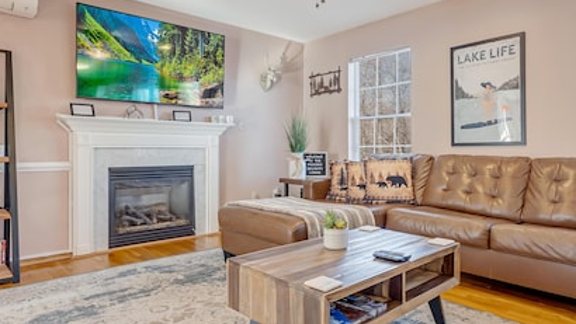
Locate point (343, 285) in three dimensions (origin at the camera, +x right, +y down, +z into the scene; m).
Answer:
(0.22, 0.46, 1.48)

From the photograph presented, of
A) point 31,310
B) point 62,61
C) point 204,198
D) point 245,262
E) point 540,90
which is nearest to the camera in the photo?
point 245,262

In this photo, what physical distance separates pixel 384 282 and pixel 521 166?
190 cm

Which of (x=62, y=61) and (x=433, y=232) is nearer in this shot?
(x=433, y=232)

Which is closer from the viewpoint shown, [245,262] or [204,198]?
[245,262]

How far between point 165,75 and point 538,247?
145 inches

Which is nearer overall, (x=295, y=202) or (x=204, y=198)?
(x=295, y=202)

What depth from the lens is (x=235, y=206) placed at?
3.25 metres

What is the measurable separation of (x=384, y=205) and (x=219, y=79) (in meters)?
2.43

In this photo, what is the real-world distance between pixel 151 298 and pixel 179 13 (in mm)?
3006

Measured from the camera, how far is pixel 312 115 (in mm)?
5245

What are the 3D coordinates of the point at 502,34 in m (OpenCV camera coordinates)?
(1.92, -1.14, 3.31)

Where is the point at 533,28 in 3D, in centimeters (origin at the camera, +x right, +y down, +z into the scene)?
(208, -113, 311)

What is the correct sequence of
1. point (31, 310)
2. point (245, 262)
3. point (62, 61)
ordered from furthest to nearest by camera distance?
point (62, 61)
point (31, 310)
point (245, 262)

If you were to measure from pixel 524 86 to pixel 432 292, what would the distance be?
2288 mm

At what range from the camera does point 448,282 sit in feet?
6.47

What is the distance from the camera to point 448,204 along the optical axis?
10.7ft

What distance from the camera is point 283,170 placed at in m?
5.27

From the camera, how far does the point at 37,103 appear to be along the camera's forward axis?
3.58 metres

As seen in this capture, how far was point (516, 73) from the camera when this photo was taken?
10.6 ft

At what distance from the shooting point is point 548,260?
2.29 meters

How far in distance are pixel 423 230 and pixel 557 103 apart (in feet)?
5.07

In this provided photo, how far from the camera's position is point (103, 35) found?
380 cm
